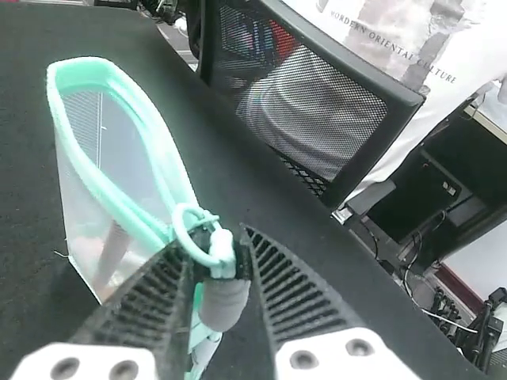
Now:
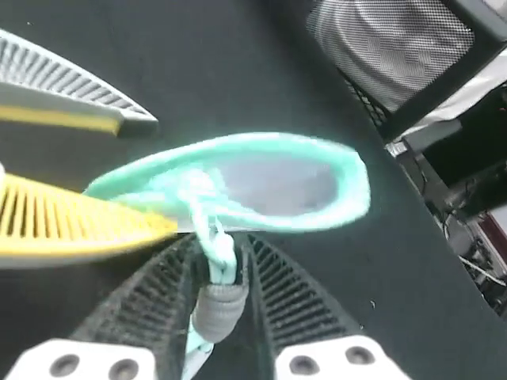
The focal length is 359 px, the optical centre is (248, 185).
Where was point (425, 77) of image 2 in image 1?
[351, 145]
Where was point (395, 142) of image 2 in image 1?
[340, 209]
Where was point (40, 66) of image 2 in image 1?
out of view
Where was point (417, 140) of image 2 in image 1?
[359, 204]
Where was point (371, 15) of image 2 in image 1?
[294, 100]
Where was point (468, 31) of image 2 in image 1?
[380, 101]
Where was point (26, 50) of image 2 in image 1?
out of view
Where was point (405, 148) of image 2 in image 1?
[350, 213]
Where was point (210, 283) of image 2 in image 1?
moved
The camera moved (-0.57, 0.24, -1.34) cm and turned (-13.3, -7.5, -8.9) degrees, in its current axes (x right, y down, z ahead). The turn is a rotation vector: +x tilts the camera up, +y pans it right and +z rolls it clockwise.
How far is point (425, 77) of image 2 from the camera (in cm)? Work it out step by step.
Match in image 1: (351, 145)
Lens distortion: small
Corrected for the turn = (351, 145) rotated by (13.3, 7.5, 8.9) degrees = (424, 75)
Parallax in y = 75 − 77 = -2 px, too small to triangulate
Depth ≈ 56.1 cm
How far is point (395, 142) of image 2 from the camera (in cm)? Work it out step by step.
Match in image 1: (340, 209)
Lens distortion: small
Corrected for the turn = (340, 209) rotated by (13.3, 7.5, 8.9) degrees = (394, 143)
Parallax in x = 394 − 395 = -1 px, too small to triangulate
Depth ≈ 64.1 cm
